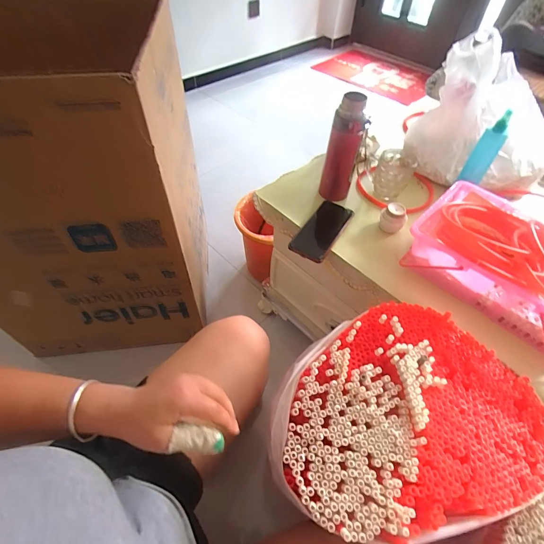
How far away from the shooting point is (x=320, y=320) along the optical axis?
0.882 metres

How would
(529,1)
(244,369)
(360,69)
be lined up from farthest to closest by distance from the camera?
(360,69)
(529,1)
(244,369)

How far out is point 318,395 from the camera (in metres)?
0.448

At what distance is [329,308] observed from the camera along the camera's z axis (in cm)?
84.1

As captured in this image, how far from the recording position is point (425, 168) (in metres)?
0.776

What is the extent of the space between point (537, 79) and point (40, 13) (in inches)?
66.38

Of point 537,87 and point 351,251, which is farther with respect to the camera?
point 537,87

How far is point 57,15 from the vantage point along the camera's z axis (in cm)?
73.1

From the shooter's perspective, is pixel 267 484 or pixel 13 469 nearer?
pixel 13 469

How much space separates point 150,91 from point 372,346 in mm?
549

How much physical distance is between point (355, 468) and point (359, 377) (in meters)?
0.109

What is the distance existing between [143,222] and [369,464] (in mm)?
559

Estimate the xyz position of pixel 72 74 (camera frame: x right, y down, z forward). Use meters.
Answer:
(-0.265, -0.262, 0.438)

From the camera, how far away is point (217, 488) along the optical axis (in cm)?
86.8

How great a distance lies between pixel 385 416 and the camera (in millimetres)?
427

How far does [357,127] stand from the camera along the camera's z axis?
0.610 m

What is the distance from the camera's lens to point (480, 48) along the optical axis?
2.530 ft

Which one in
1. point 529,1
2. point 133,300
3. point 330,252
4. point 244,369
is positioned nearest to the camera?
point 244,369

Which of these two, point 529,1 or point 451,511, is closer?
point 451,511

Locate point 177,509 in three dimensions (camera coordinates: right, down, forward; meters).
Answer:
(-0.121, 0.304, 0.424)

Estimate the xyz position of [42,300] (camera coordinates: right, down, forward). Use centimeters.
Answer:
(-56.0, 6.9, 80.8)

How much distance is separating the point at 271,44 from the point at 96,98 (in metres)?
2.253

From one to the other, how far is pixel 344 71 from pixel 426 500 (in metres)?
2.621
